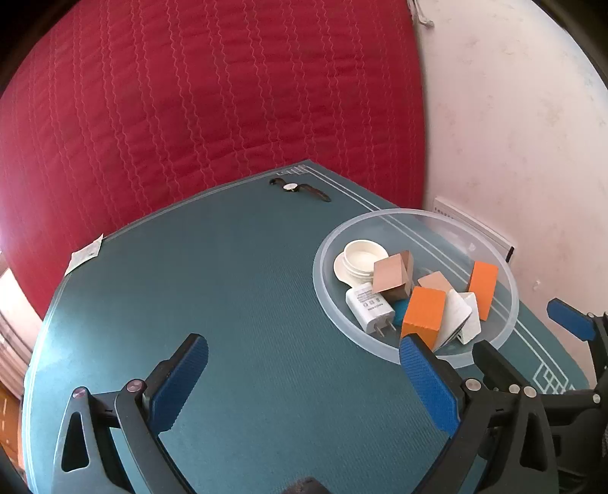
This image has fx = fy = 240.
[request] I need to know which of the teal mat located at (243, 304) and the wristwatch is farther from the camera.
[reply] The wristwatch is deeper.
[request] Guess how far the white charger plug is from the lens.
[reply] 7.8 in.
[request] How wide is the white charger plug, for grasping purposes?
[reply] 1.3 in or so.
